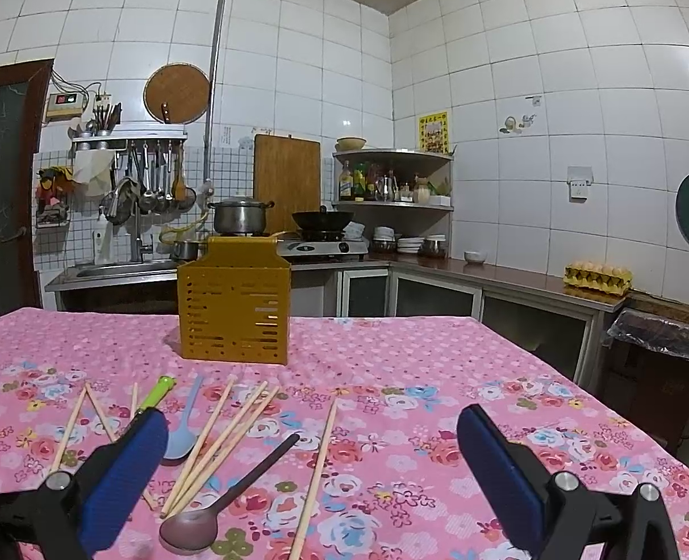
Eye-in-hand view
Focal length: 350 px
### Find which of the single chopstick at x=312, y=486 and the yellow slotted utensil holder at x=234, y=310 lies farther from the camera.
the yellow slotted utensil holder

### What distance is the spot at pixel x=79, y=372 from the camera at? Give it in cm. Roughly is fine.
35 centimeters

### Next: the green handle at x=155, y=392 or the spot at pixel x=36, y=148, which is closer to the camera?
the green handle at x=155, y=392

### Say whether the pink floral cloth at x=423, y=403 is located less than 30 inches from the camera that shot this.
yes

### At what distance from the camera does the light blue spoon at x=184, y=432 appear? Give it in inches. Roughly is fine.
11 inches

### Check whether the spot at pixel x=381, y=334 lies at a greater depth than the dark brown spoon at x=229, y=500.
yes

